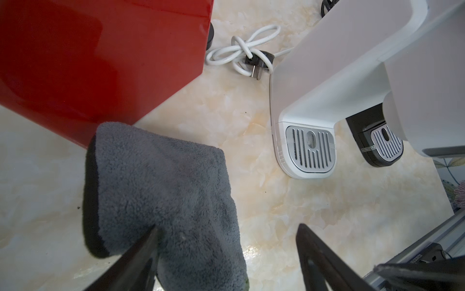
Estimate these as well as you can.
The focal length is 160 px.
pre-approach fingertip alignment for the fluffy grey cloth @ (131,197) (m): 0.057 to the left; 0.019 up
approach-axis distance from the fingertips to the fluffy grey cloth @ (131,197) (m): 0.008
